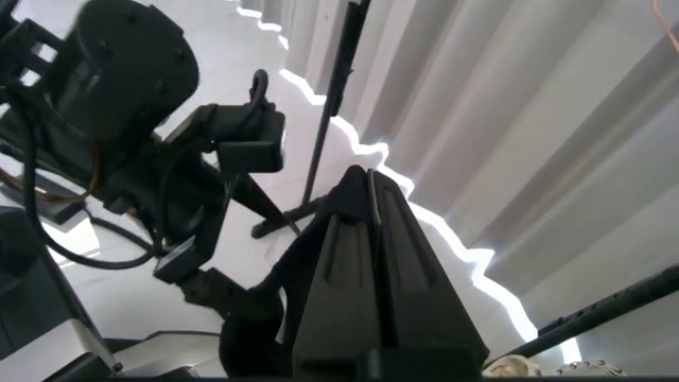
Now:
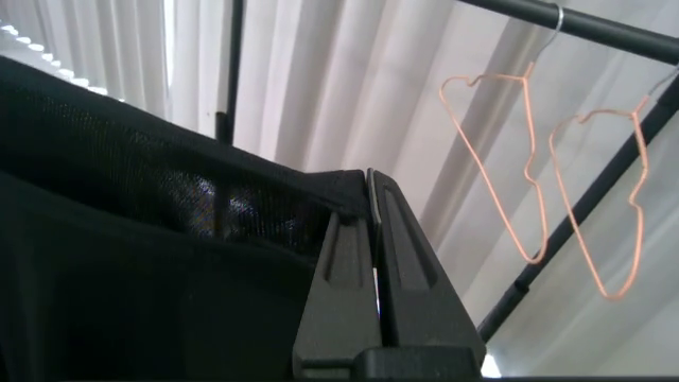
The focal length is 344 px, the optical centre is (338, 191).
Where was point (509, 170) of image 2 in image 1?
out of view
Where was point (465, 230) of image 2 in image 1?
[598, 191]
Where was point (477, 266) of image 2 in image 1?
[600, 235]
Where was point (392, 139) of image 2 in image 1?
[536, 68]
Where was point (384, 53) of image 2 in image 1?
out of view
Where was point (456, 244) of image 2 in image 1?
[581, 205]
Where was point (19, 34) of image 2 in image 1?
out of view
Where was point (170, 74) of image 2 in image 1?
out of view
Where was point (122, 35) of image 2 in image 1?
out of view
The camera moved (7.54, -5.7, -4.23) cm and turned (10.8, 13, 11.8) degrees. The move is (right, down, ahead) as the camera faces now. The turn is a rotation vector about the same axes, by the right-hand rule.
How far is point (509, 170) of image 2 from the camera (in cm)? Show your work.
Same point in image 1: out of view, so can't triangulate
Depth by eye ≈ 90.6 cm
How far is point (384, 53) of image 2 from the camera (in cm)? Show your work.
Same point in image 1: out of view, so can't triangulate
Depth by eye ≈ 99.8 cm
